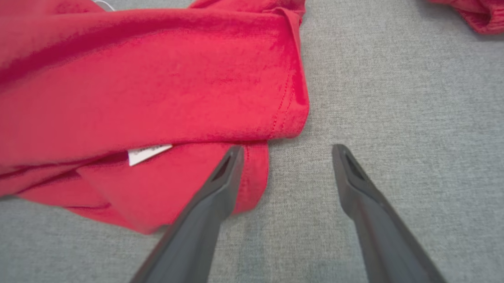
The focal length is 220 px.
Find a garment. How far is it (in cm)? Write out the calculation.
Pixel: (149, 84)
Edges: (150, 9), (150, 233)
Size in pixels = 233 − 9 = 224 px
Physical size ≈ 13.1 cm
Distance = focal length × physical size ÷ size in pixels = 220 × 13.1 ÷ 224 = 12.9 cm
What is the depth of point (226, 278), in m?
0.12
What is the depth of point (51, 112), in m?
0.13
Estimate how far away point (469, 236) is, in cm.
11.5
